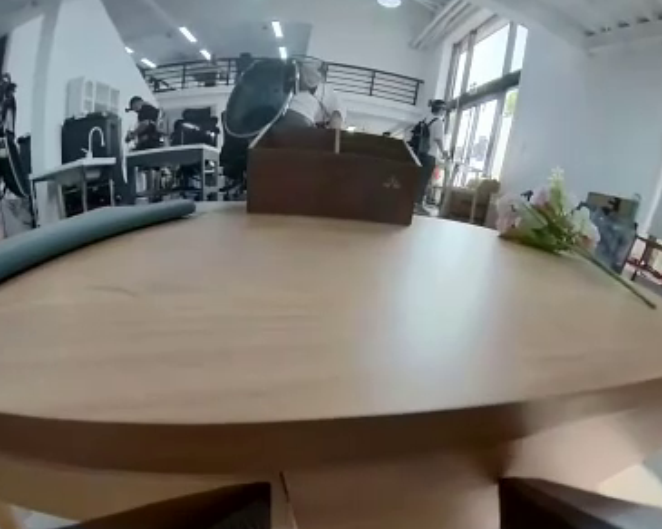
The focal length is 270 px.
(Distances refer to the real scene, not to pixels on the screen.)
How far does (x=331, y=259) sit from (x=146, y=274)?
85 mm

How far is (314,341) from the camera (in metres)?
0.066

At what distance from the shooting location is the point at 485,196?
355.5cm

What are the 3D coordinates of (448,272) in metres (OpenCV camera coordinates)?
(0.062, 0.002, 0.138)

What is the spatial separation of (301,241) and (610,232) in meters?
2.526

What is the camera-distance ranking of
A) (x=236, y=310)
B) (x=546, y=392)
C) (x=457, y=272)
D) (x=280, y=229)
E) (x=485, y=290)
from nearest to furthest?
(x=546, y=392) < (x=236, y=310) < (x=485, y=290) < (x=457, y=272) < (x=280, y=229)

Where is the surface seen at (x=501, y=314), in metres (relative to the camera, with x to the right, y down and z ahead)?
(0.064, 0.016, 0.090)

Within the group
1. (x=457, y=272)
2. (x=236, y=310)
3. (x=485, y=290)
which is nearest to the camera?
(x=236, y=310)

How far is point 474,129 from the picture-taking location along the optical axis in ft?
15.681

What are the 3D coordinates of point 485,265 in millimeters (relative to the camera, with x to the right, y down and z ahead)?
(103, -4, 170)

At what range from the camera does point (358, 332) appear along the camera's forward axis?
0.071 meters

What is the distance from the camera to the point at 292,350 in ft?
0.204

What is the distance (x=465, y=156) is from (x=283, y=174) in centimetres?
572.8

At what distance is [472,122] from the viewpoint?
15.827 ft

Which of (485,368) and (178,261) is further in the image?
(178,261)

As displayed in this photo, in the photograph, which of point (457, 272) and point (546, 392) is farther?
point (457, 272)

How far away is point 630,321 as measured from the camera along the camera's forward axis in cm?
10.0

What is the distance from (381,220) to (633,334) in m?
0.271

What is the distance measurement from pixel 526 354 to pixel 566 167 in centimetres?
359.7

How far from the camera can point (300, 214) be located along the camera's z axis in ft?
1.063

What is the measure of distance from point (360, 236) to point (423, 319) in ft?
0.458

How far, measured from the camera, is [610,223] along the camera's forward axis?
4.915 ft

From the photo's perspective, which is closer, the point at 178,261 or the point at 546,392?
the point at 546,392
